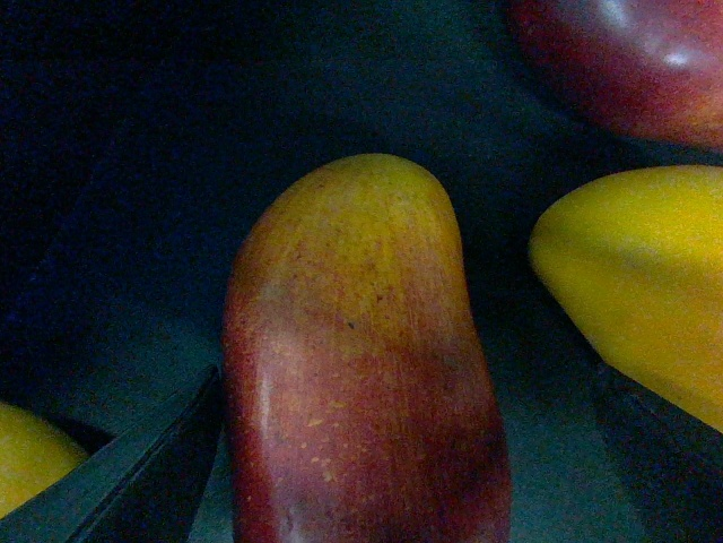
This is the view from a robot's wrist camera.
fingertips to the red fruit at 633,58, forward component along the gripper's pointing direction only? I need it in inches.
1.8 inches
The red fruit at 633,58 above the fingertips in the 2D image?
yes
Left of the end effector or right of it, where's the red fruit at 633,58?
right
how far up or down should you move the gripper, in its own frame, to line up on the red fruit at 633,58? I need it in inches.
2.4 inches up
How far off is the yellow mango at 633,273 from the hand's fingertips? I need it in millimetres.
58 millimetres
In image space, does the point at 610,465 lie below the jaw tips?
yes
